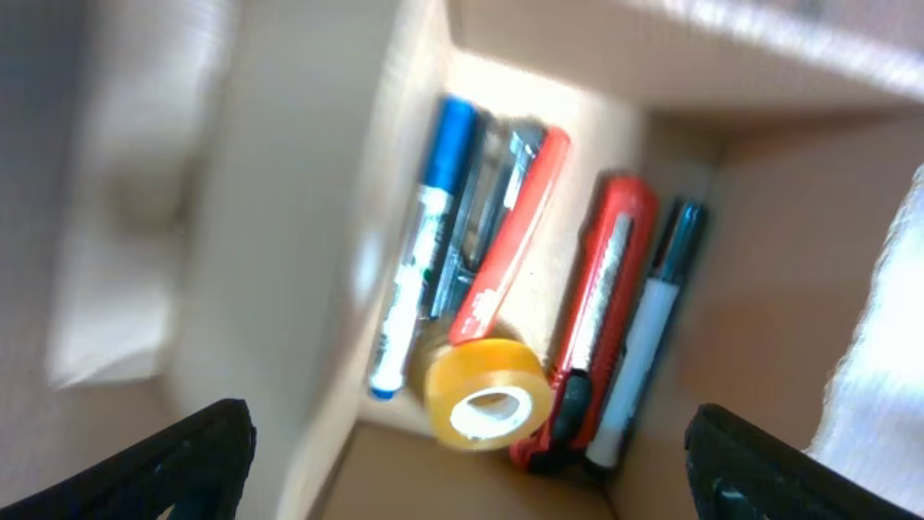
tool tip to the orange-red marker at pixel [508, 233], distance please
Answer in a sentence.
The orange-red marker at pixel [508, 233] is 0.120 metres away.
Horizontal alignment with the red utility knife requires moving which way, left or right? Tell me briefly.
Looks like right.
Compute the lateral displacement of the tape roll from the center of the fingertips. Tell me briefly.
About 0.009 metres right.
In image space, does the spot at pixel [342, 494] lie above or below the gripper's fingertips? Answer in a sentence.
In the picture, the spot at pixel [342, 494] is below the gripper's fingertips.
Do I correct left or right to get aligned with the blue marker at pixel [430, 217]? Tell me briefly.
Left, I think.
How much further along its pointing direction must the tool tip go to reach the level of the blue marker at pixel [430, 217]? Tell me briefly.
Approx. 0.123 metres.
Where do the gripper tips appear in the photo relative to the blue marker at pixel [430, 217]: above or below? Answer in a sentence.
The gripper tips appear below the blue marker at pixel [430, 217] in the photo.
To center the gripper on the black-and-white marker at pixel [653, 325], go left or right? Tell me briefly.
Should be right.
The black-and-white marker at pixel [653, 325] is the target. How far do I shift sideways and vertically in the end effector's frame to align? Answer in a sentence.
To center the black-and-white marker at pixel [653, 325] on the tool axis, the gripper moves 0.086 metres right and 0.048 metres down.
